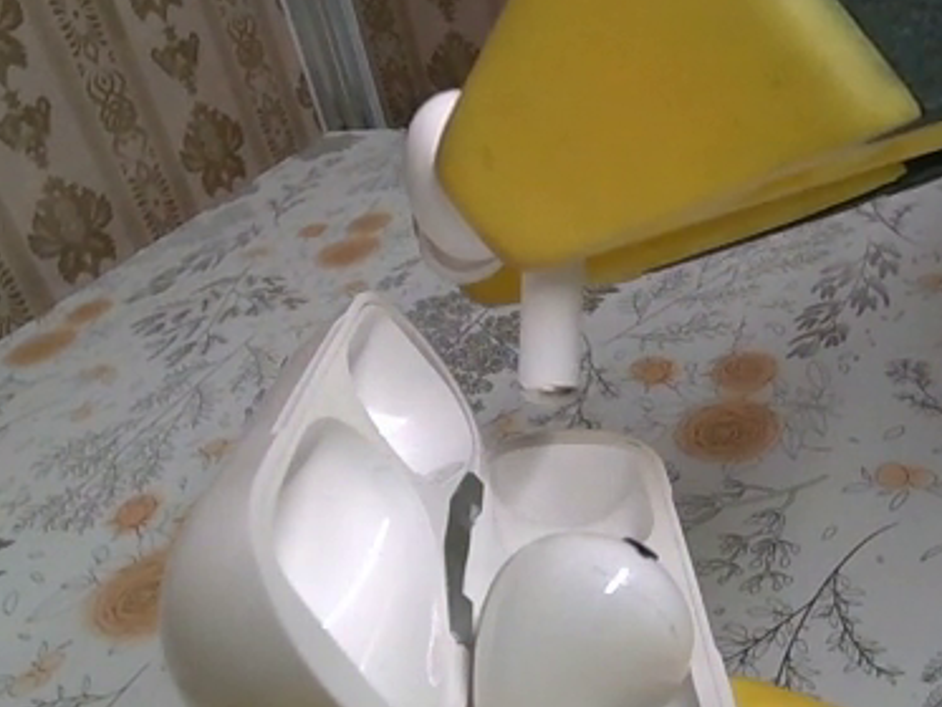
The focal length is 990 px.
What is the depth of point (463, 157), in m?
0.09
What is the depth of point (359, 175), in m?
0.71
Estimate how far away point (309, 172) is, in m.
0.74
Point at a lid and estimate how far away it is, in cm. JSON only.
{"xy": [316, 609], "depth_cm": 6.0}
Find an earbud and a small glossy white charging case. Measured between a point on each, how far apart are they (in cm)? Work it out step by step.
Earbud: pixel (587, 629), depth ≈ 6.3 cm
Small glossy white charging case: pixel (253, 629), depth ≈ 5.4 cm
Difference in the image plane ≈ 1.9 cm
Depth difference = 6.3 - 5.4 = 0.9 cm
Total distance = sqrt(difference in the image plane^2 + depth difference^2) = sqrt(1.9^2 + 0.9^2) = 2.1 cm
